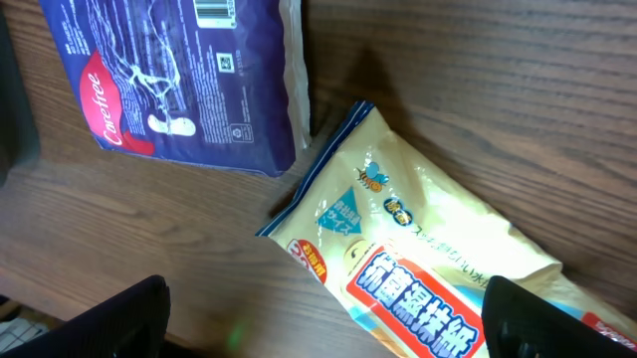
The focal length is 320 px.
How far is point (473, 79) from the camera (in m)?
0.17
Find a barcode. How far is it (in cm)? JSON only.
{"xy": [217, 14], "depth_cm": 13.2}
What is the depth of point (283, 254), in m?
0.27
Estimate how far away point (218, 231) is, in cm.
27.9
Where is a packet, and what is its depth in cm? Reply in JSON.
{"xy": [186, 73], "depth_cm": 14.8}
